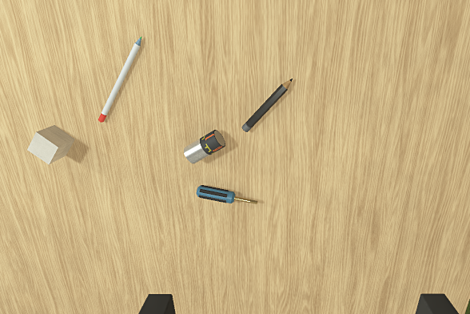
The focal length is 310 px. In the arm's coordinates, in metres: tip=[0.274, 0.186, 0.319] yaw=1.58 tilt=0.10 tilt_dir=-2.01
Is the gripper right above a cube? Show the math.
Cube: pixel (50, 144)
Going straight down, the gripper lands at: (298, 112)
Offset right in the image ≈ -0.327 m
Offset up in the image ≈ -0.039 m
Image right, in the arm's axes = (cos(yaw), sin(yaw)) = (cos(1.58), sin(1.58)) = (-0.009, 1.000)
Image up, in the arm's axes = (-sin(yaw), cos(yaw)) = (-1.000, -0.009)
Move = offset right × image right + offset up × image up = -0.327 × (-0.009, 1.000) + (-0.039) × (-1.000, -0.009) = (0.042, -0.327) m
Goal = tip + move = (0.274, 0.186) + (0.042, -0.327) = (0.316, -0.141) m
Distance to move = √(0.042² + (-0.327)²) = 0.330 m
Lined up (within 0.02 m)? 0.330 ≥ 0.02, so no
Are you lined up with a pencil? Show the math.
Pencil: pixel (266, 106)
Going straight down, the gripper lands at: (298, 112)
Offset right in the image ≈ -0.040 m
Offset up in the image ≈ 0.010 m
Image right, in the arm's axes = (cos(yaw), sin(yaw)) = (cos(1.58), sin(1.58)) = (-0.009, 1.000)
Image up, in the arm's axes = (-sin(yaw), cos(yaw)) = (-1.000, -0.009)
Move = offset right × image right + offset up × image up = -0.040 × (-0.009, 1.000) + 0.010 × (-1.000, -0.009) = (-0.010, -0.040) m
Goal = tip + move = (0.274, 0.186) + (-0.010, -0.040) = (0.264, 0.146) m
Distance to move = √((-0.010)² + (-0.040)²) = 0.041 m
Lined up (within 0.02 m)? 0.041 ≥ 0.02, so no
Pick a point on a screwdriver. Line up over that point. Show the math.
Screwdriver: pixel (220, 195)
Going straight down, the gripper lands at: (298, 112)
Offset right in the image ≈ -0.106 m
Offset up in the image ≈ -0.115 m
Image right, in the arm's axes = (cos(yaw), sin(yaw)) = (cos(1.58), sin(1.58)) = (-0.009, 1.000)
Image up, in the arm's axes = (-sin(yaw), cos(yaw)) = (-1.000, -0.009)
Move = offset right × image right + offset up × image up = -0.106 × (-0.009, 1.000) + (-0.115) × (-1.000, -0.009) = (0.116, -0.105) m
Goal = tip + move = (0.274, 0.186) + (0.116, -0.105) = (0.390, 0.081) m
Distance to move = √(0.116² + (-0.105)²) = 0.156 m
Lined up before the move (within 0.02 m)? 0.156 ≥ 0.02, so no
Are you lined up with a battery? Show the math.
Battery: pixel (205, 146)
Going straight down, the gripper lands at: (298, 112)
Offset right in the image ≈ -0.118 m
Offset up in the image ≈ -0.040 m
Image right, in the arm's axes = (cos(yaw), sin(yaw)) = (cos(1.58), sin(1.58)) = (-0.009, 1.000)
Image up, in the arm's axes = (-sin(yaw), cos(yaw)) = (-1.000, -0.009)
Move = offset right × image right + offset up × image up = -0.118 × (-0.009, 1.000) + (-0.040) × (-1.000, -0.009) = (0.041, -0.118) m
Goal = tip + move = (0.274, 0.186) + (0.041, -0.118) = (0.315, 0.068) m
Distance to move = √(0.041² + (-0.118)²) = 0.125 m
Lined up (within 0.02 m)? 0.125 ≥ 0.02, so no
